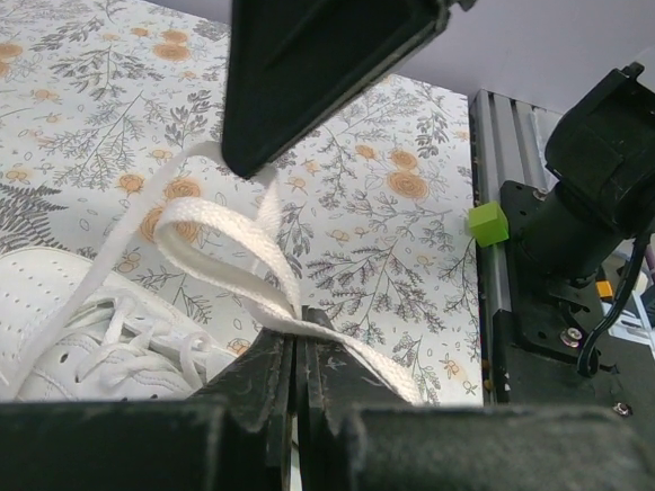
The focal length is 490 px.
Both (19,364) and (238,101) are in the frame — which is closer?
(238,101)

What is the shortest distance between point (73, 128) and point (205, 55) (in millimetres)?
200

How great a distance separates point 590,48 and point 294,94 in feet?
1.929

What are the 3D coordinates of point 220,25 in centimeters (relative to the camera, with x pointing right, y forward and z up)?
(-13.6, 61.3, 27.9)

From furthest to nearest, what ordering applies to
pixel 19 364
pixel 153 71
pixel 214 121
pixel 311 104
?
pixel 153 71 → pixel 214 121 → pixel 19 364 → pixel 311 104

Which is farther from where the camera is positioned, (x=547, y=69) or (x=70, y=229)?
(x=547, y=69)

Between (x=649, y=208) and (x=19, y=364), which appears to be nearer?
(x=19, y=364)

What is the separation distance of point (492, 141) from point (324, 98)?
1.471 ft

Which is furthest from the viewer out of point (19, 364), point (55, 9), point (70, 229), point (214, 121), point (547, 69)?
point (547, 69)

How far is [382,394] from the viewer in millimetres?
81

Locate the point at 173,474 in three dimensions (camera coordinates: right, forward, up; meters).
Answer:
(-0.010, 0.029, -0.014)

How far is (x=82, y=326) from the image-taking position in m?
0.205

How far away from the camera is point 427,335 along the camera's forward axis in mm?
333

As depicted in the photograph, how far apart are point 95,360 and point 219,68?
0.422 m

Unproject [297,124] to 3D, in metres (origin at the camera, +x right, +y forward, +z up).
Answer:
(-0.010, 0.154, 0.038)

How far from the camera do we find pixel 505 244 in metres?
0.413

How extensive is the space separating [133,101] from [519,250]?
1.210 ft

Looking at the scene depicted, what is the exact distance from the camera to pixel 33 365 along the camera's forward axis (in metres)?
0.192

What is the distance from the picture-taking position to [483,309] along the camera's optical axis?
0.370m

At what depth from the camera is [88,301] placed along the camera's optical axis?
8.35 inches

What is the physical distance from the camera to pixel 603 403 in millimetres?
318

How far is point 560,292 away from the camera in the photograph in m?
0.371

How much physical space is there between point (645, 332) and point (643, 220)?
0.122 meters
